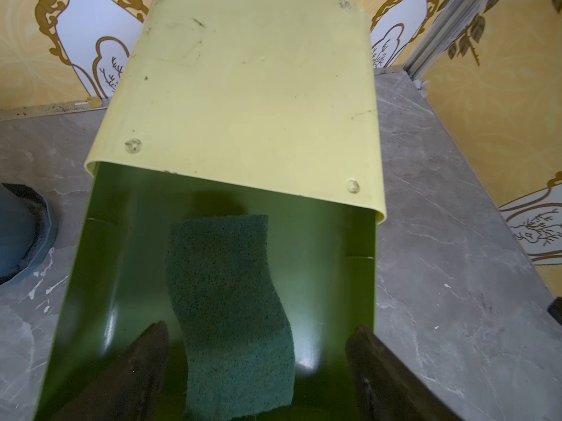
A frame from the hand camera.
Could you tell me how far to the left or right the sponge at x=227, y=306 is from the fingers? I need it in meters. Left: 0.017 m.
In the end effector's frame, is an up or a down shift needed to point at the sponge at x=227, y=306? Down.
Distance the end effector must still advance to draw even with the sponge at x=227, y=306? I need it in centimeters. 4.2 cm.
